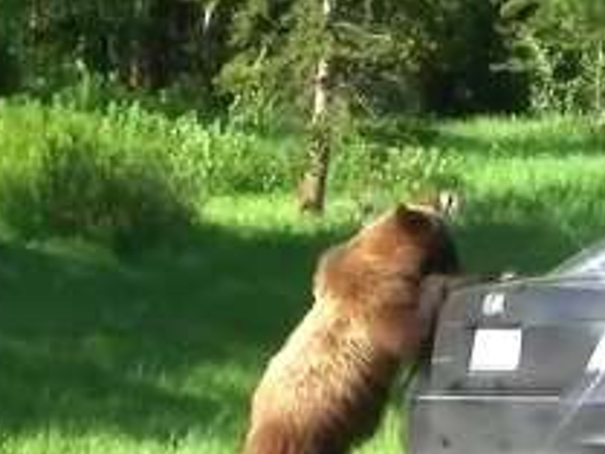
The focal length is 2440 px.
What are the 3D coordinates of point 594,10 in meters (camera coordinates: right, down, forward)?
(7.08, -5.25, 59.13)

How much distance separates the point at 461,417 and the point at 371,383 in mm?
437

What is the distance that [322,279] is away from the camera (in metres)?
10.4

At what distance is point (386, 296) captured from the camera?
33.8 feet

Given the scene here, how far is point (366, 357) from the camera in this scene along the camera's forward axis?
10.2 metres

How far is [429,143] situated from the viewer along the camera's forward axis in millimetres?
41760

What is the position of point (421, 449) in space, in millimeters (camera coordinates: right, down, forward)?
(495, 931, 10185)

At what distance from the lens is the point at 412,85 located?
36.8 meters

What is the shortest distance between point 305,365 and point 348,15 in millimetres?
24300

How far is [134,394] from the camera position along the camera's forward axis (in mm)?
18226

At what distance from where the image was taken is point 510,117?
64.8 metres

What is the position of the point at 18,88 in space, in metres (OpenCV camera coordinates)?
(-5.87, -2.88, 50.61)

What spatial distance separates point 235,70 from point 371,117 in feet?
6.82

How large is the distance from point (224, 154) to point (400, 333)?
24.8 metres

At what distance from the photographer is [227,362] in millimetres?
19960

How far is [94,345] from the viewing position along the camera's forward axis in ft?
65.6
